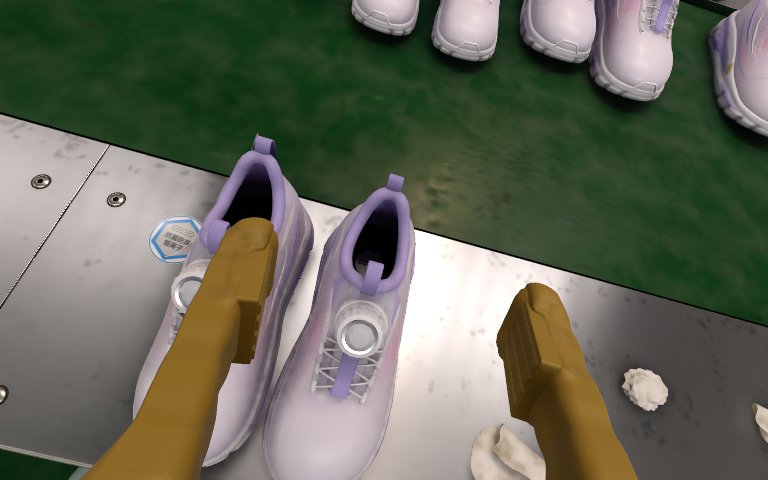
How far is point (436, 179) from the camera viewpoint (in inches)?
16.57

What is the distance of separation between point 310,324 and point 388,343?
0.060 meters

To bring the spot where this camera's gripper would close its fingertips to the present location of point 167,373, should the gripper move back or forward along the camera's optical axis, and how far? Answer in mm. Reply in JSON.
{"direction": "back", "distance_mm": 64}

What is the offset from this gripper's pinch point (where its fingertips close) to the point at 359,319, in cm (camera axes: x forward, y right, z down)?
(9.2, -1.8, 3.0)

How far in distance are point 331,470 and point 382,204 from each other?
0.607 ft

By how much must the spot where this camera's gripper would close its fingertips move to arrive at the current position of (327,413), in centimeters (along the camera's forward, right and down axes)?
(11.8, -4.0, 9.7)

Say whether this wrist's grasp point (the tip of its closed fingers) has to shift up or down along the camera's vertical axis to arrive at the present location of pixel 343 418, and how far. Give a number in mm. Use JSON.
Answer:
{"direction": "down", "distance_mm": 101}

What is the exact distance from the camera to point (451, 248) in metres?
0.385

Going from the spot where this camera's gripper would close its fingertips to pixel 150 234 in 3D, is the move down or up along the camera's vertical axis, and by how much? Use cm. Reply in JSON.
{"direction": "up", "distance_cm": 2.2}

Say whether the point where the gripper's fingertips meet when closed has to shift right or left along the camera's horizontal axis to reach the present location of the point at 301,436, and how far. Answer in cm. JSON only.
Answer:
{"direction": "left", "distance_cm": 5.7}

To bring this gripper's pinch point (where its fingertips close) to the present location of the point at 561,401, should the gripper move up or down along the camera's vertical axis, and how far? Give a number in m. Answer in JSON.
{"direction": "down", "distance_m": 0.022}

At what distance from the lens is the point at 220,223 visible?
0.224m

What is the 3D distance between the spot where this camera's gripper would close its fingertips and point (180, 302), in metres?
0.151

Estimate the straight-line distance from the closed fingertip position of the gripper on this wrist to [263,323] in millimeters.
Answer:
171

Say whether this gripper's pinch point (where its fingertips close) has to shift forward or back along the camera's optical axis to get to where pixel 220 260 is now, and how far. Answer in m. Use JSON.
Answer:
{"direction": "back", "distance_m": 0.028}

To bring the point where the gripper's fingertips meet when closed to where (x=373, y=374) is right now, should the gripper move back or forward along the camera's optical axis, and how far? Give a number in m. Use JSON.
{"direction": "forward", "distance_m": 0.125}

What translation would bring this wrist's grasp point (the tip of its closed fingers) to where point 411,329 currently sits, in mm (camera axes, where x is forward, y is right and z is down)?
(210, 21, 63)

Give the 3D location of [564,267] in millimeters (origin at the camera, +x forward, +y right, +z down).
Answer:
(404, 189, 29)

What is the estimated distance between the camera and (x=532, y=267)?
15.45 inches
